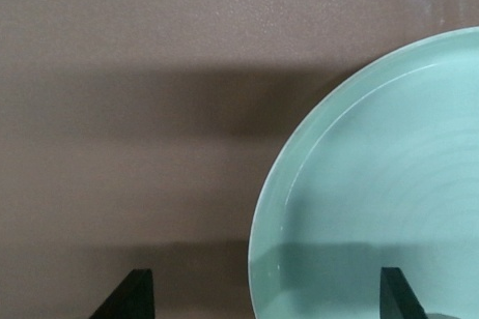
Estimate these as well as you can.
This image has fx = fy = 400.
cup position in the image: Cup not visible
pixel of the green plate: (453,194)
